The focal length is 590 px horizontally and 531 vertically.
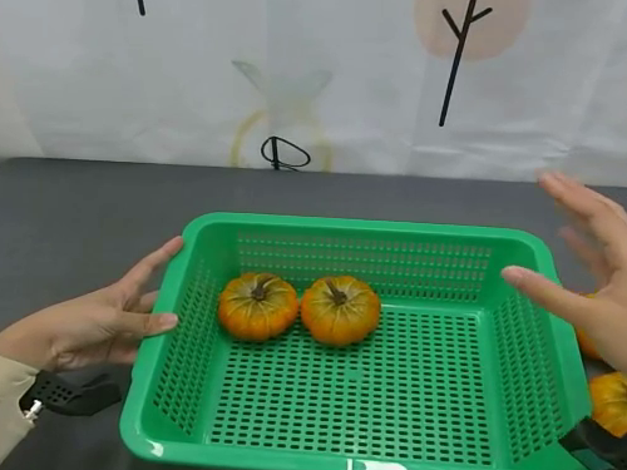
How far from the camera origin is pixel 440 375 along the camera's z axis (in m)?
0.567

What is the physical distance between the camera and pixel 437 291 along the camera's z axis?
61.8cm

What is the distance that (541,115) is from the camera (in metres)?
0.689

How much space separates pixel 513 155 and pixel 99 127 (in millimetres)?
512

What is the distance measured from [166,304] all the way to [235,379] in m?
0.117

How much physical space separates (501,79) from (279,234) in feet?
1.031

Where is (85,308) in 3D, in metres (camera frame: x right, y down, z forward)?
(-0.179, 0.064, 0.458)

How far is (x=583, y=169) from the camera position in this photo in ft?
2.400

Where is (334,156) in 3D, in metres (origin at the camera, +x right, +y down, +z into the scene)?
(0.027, -0.112, 0.757)

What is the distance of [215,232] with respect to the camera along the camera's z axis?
22.76 inches

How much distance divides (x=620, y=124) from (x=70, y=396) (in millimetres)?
647

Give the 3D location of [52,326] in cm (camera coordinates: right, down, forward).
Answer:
(-19.6, 7.7, 43.8)

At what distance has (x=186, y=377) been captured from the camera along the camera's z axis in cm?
51.5

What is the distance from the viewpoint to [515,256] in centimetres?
56.1

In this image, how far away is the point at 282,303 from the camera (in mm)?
572

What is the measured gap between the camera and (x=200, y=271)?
56.3cm
